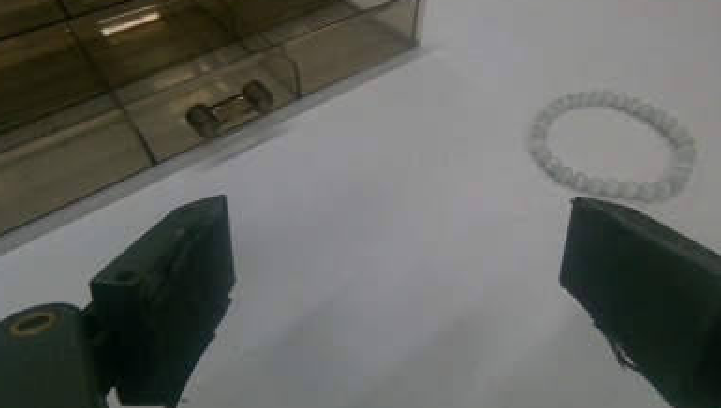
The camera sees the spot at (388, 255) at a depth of 142 millimeters.
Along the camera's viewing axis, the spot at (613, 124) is 182 millimeters out.
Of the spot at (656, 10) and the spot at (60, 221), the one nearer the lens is the spot at (60, 221).
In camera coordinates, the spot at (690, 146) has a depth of 172 millimeters.
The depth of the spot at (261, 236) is 148 millimeters.
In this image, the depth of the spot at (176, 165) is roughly 170 millimeters.
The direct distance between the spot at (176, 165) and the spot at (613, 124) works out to 191 millimeters.
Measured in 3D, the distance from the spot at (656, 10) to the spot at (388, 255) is 246 millimeters.
